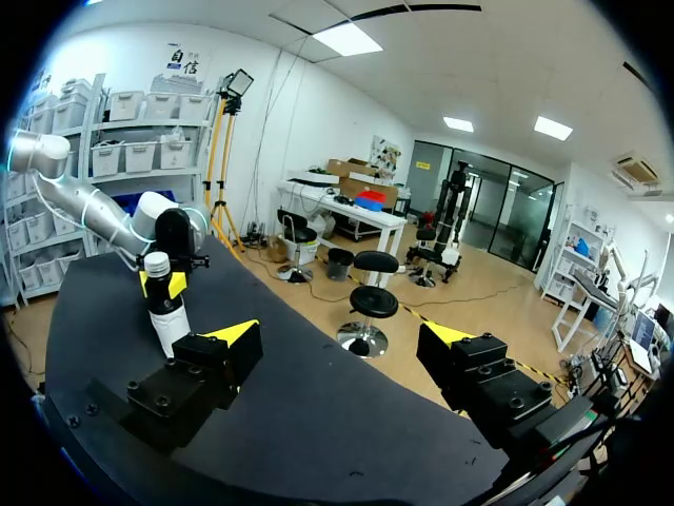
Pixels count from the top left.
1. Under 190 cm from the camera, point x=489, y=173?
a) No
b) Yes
a
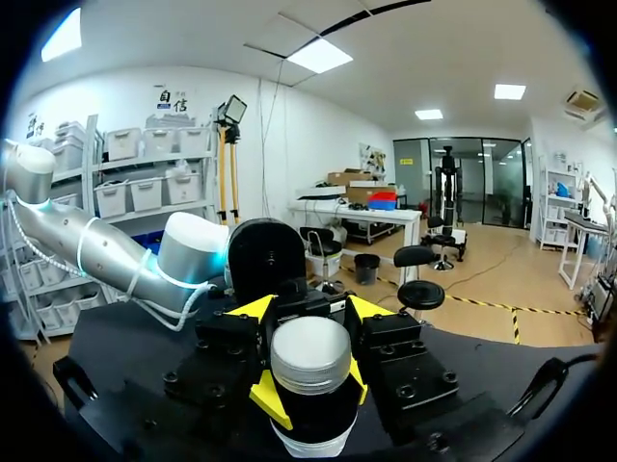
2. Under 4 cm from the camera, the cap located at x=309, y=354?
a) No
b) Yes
a
